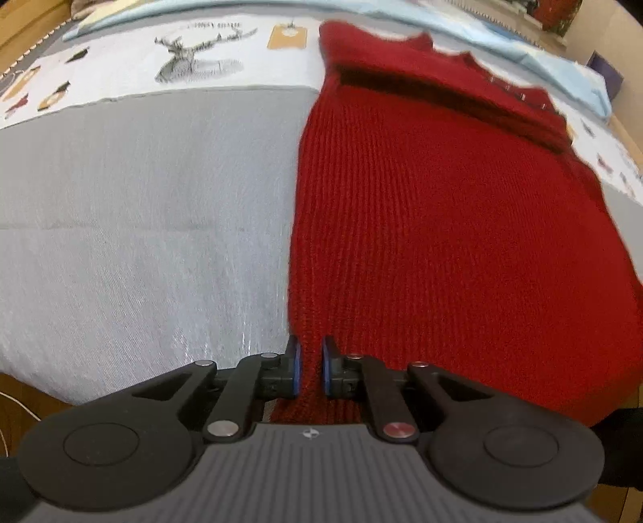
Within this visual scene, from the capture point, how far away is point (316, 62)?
0.34 meters

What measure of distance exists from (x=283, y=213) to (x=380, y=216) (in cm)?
7.5

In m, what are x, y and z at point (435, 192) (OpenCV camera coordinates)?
(0.109, -0.068, 0.249)

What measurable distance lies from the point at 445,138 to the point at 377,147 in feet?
0.31

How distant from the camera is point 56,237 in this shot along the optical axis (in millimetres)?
196

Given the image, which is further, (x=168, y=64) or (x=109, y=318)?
(x=168, y=64)

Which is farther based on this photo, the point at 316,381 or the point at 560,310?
the point at 560,310

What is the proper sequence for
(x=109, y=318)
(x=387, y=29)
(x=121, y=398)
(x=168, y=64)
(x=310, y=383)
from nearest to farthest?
(x=121, y=398) → (x=310, y=383) → (x=109, y=318) → (x=168, y=64) → (x=387, y=29)

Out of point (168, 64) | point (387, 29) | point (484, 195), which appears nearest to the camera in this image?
point (484, 195)

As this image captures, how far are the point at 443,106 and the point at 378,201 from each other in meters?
0.20

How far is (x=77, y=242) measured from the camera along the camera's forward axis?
0.20 meters

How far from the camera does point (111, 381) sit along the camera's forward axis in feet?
0.52

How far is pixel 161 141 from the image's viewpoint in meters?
0.25

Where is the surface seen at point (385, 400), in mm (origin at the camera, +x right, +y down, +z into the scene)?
(19, 36, 74)

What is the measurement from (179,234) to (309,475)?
0.664 feet

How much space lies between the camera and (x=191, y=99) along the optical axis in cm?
28.4

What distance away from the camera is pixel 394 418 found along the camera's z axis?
2.54 inches

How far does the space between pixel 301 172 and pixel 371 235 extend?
79 mm

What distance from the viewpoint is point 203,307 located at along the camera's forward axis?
7.42 inches

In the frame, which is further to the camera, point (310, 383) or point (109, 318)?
point (109, 318)

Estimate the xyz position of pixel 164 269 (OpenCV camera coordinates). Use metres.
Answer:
(-0.106, 0.001, 0.197)

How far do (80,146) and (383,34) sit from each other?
21.67 inches

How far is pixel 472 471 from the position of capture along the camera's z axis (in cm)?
4.3
